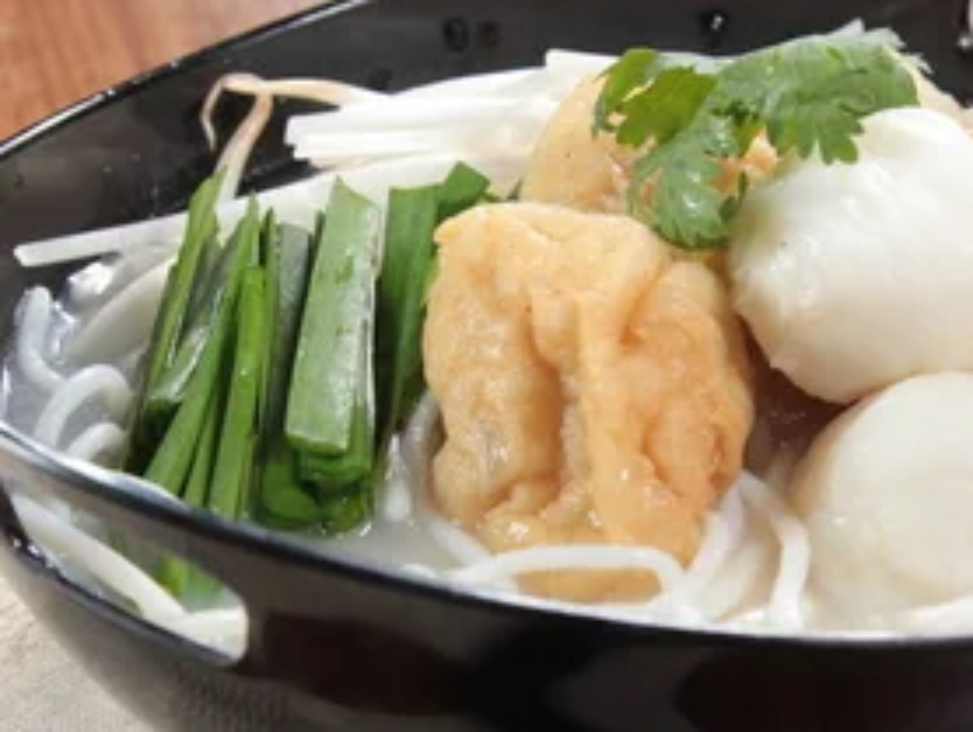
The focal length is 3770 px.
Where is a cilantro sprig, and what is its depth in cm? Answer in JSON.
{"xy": [736, 117], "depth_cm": 51.2}
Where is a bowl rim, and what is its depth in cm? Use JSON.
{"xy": [603, 618], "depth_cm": 43.6}
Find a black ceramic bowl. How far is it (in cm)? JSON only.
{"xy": [607, 691], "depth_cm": 44.7}
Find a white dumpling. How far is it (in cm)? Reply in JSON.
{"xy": [887, 260], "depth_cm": 49.6}
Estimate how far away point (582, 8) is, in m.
0.619
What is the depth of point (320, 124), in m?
0.583
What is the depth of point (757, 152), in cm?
52.3
